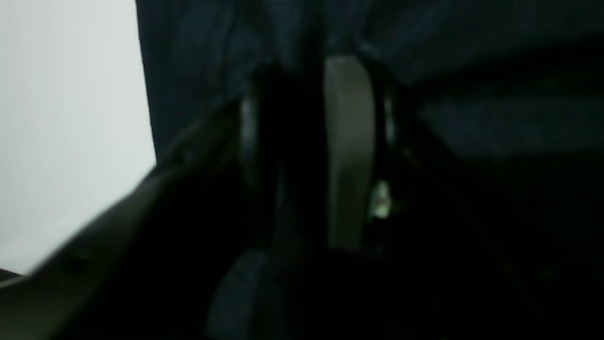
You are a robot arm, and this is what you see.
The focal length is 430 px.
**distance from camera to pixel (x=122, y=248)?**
62 mm.

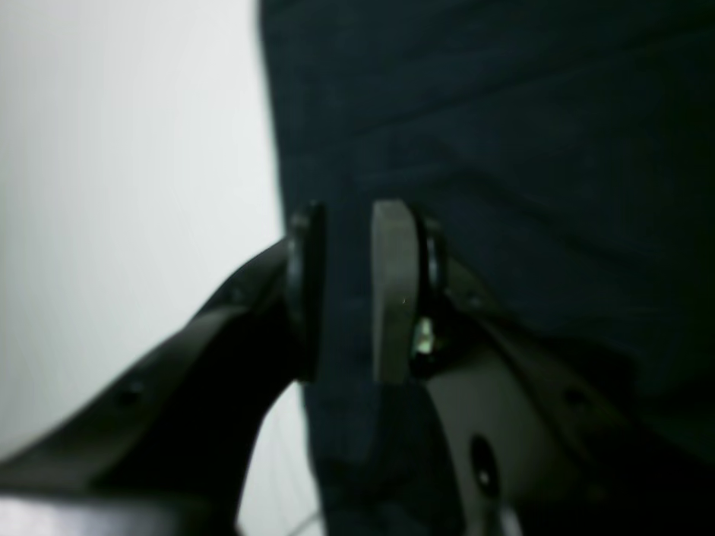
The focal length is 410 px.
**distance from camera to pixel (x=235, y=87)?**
231 mm.

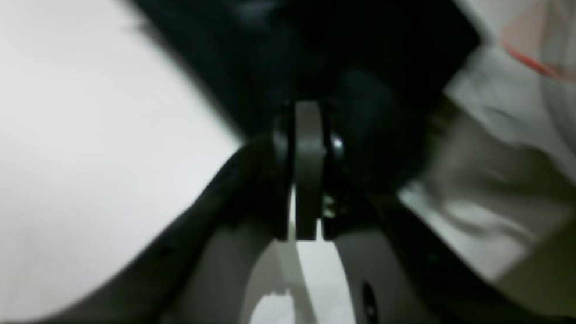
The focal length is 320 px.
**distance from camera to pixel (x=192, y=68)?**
233 mm.

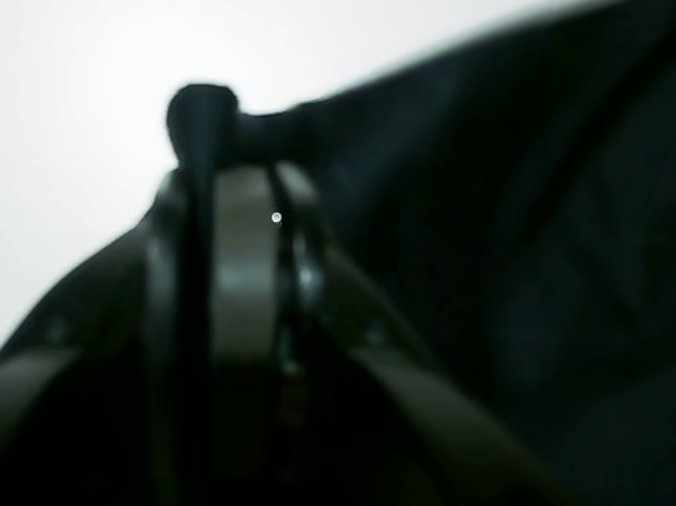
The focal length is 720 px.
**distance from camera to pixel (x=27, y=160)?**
191 mm.

